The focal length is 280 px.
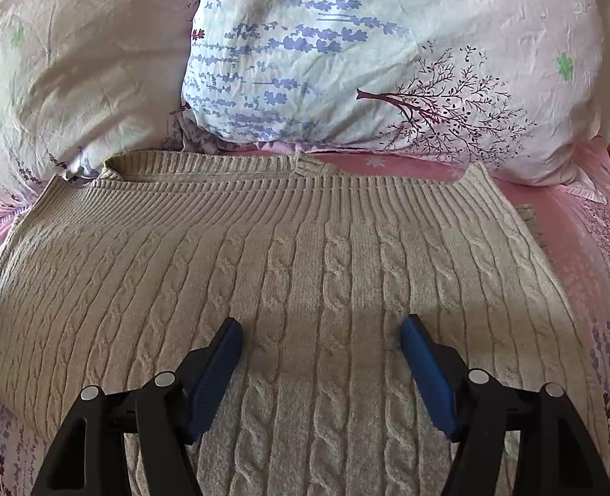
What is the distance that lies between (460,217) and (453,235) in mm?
19

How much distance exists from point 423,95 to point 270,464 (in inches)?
8.62

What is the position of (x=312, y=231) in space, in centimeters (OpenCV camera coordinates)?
(0.4, -0.9, 15.4)

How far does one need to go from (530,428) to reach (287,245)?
0.13 m

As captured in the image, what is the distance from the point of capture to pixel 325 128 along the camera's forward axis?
197 millimetres

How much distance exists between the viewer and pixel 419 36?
0.13 meters

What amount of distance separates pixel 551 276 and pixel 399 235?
91 millimetres

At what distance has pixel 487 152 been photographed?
0.579 feet

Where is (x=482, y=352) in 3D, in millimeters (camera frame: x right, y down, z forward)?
(75, 44, 97)

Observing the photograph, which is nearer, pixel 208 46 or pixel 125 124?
pixel 208 46

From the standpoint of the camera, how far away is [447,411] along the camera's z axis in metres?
0.06

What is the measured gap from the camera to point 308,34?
0.15 metres

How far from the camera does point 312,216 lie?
0.17m

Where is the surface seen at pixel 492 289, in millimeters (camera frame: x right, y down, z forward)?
(91, 20, 115)

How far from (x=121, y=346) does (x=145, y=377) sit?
22 mm

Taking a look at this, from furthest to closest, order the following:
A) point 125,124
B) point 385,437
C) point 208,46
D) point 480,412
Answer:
point 125,124
point 208,46
point 385,437
point 480,412

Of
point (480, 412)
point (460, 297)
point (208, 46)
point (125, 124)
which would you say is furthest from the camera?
point (125, 124)

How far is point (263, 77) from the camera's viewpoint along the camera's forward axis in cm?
17.1

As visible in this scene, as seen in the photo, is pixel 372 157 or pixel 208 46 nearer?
pixel 208 46

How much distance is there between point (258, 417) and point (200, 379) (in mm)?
31

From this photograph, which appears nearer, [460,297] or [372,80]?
[460,297]

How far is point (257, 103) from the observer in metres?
0.19

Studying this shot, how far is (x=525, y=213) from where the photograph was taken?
144 mm
